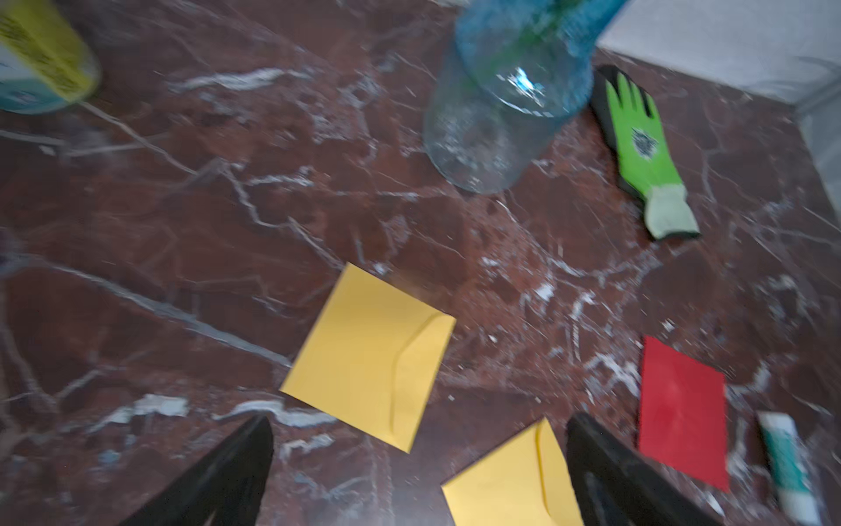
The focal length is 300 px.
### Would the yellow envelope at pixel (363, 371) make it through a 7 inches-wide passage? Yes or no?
Yes.

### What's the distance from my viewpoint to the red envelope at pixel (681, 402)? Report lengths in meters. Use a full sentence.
Relative to the camera, the red envelope at pixel (681, 402) sits at a depth of 0.307 meters.

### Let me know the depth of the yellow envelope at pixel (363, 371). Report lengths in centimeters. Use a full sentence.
The camera is separated from the yellow envelope at pixel (363, 371) by 24.5 centimeters.

